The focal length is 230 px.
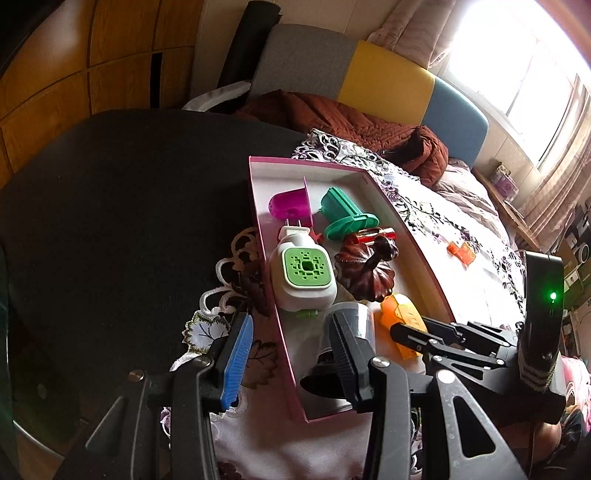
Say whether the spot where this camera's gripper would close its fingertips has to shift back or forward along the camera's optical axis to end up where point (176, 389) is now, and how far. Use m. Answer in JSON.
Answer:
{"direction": "back", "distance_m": 0.074}

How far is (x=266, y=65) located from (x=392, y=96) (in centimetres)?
54.8

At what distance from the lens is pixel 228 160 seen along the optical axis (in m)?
0.318

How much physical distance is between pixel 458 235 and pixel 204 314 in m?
0.488

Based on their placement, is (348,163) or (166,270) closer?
(166,270)

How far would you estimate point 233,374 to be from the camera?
2.94 inches

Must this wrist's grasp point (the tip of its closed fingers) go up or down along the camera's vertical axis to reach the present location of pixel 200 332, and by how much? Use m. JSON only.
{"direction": "down", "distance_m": 0.025}

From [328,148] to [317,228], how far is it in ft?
0.773

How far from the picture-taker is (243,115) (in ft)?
2.199

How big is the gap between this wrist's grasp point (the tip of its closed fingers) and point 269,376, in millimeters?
64

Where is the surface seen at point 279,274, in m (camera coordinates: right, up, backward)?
(-0.008, -0.013, -0.168)

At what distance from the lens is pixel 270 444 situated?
12.5 centimetres

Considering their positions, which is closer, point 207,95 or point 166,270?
point 166,270

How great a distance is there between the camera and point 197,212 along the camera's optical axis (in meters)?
0.242

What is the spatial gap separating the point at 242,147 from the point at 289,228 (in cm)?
23.6

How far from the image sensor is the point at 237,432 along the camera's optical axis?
126 millimetres

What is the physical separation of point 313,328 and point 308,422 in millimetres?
85

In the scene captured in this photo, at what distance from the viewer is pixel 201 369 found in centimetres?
6.9

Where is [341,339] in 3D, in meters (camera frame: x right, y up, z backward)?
(0.022, -0.035, -0.092)

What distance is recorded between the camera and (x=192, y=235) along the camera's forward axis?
0.727 ft

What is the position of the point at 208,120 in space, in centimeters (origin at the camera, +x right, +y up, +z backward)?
(-17.9, 30.0, -40.6)

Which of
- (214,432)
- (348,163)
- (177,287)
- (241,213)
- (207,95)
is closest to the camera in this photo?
(214,432)

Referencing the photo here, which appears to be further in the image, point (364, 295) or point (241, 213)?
point (241, 213)

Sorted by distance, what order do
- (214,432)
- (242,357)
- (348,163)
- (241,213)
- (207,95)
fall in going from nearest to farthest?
(242,357), (214,432), (241,213), (348,163), (207,95)

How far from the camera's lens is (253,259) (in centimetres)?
22.1

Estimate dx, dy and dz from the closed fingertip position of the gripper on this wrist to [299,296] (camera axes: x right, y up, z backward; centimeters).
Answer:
(0.7, 0.7, -2.9)

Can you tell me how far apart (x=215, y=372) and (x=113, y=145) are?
46.2cm
